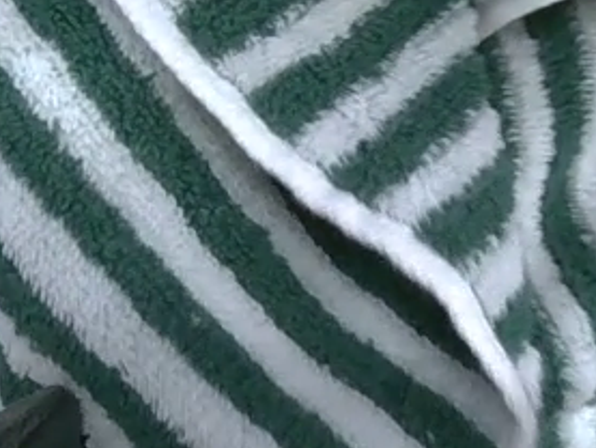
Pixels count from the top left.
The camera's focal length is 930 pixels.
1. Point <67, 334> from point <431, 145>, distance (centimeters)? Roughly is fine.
Approximately 6 centimeters.
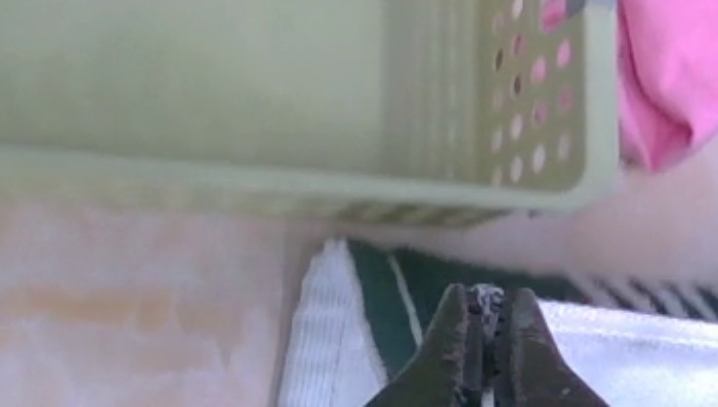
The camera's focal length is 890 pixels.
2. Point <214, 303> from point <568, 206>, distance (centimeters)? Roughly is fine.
Approximately 12 centimeters.
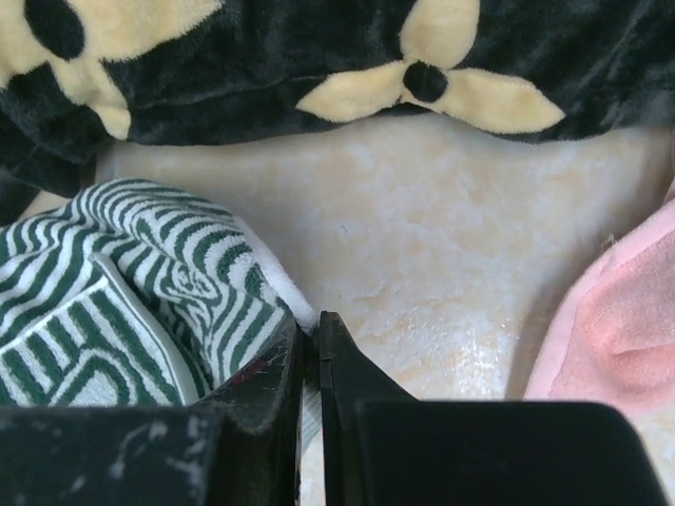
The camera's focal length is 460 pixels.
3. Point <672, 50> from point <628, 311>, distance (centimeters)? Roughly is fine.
Approximately 15 centimeters.
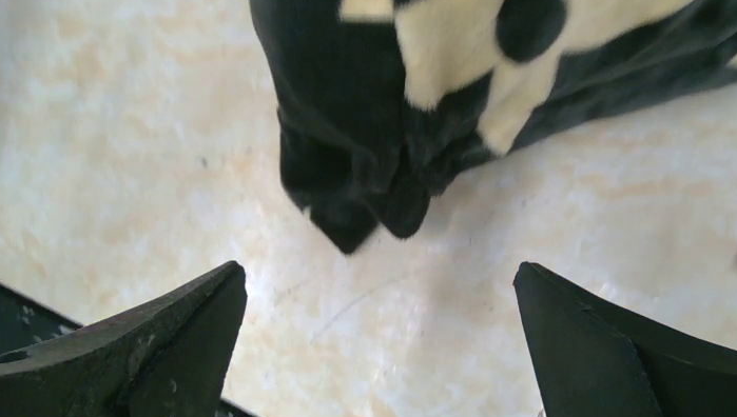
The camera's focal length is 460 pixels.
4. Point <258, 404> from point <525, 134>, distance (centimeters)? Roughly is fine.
Approximately 27 centimeters.
